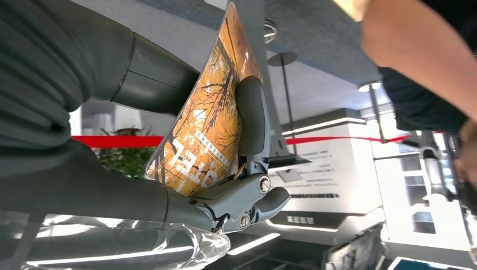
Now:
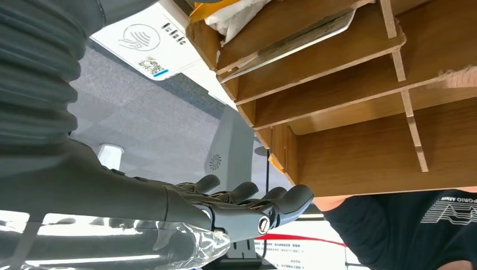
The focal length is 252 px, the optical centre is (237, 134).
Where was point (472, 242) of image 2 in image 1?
out of view
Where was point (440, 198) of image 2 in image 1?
out of view
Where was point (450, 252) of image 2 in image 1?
out of view
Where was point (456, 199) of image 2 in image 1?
out of view
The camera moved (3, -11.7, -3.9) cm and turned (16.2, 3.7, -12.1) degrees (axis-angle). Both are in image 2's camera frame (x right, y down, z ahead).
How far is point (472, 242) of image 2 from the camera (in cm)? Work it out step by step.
Match in image 1: out of view, so can't triangulate
Estimated depth ~ 67.3 cm
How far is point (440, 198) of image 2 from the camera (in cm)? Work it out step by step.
Match in image 1: out of view, so can't triangulate
Estimated depth ~ 69.6 cm
